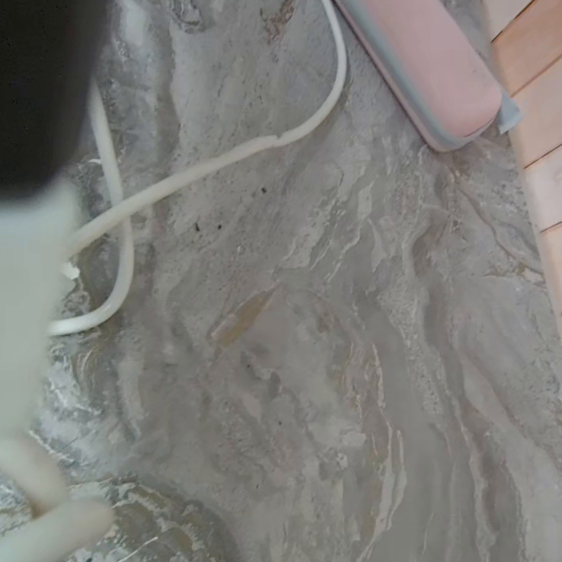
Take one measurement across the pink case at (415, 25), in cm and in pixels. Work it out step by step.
True size ≈ 7.0 cm
Endpoints: (371, 56), (443, 7)
Size in the image = √((443 - 371)² + (56 - 7)²) = 87 px
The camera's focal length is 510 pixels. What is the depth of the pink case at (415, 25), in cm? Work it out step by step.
Depth = focal length · true size / size in the image = 510 · 7.0 / 87 = 41.0 cm
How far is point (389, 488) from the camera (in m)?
0.324
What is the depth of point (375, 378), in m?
0.339
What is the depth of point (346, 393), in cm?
32.5
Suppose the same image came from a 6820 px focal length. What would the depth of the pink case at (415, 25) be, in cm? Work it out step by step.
Depth = focal length · true size / size in the image = 6820 · 7.0 / 87 = 548.7 cm
